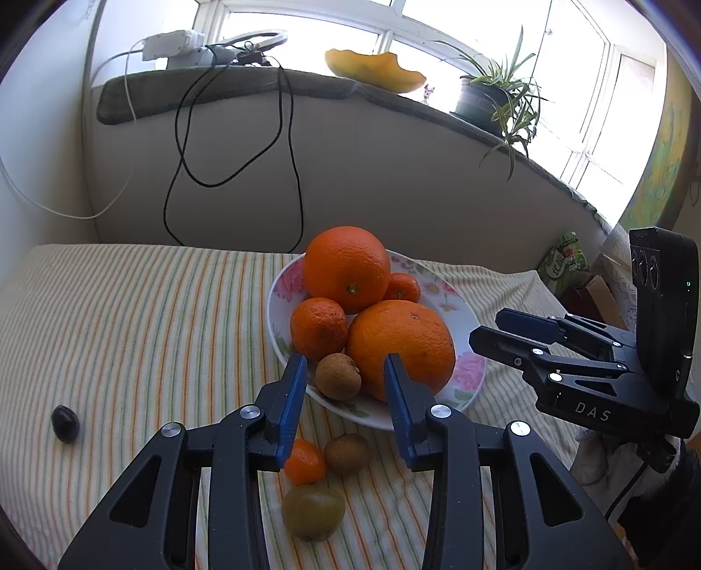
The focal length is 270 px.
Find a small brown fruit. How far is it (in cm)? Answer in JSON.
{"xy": [338, 376], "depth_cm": 13.3}
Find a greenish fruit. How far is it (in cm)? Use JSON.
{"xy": [313, 512], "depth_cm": 9.4}
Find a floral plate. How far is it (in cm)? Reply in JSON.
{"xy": [467, 373], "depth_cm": 18.3}
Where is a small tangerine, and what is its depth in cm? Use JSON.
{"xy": [305, 461], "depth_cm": 12.1}
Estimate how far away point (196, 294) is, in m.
0.202
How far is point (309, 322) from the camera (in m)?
0.147
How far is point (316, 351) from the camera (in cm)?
14.9
